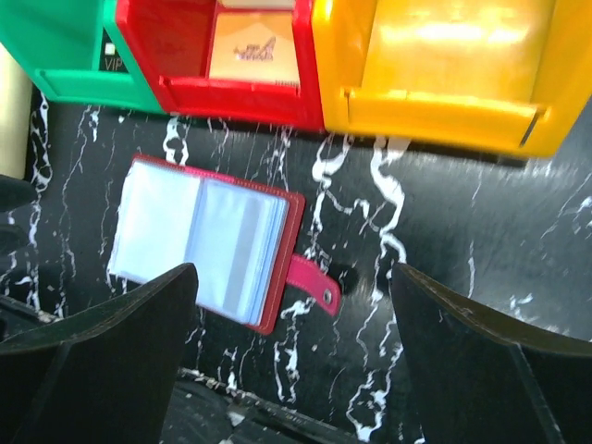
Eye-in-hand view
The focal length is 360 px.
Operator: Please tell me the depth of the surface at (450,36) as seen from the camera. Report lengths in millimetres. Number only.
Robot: 216
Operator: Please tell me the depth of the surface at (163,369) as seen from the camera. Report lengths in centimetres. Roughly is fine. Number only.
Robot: 11
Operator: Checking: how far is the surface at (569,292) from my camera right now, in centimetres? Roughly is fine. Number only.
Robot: 20
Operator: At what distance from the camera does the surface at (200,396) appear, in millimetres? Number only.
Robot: 299
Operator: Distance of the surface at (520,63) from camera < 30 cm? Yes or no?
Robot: yes
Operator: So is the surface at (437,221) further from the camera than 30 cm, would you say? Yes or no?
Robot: no
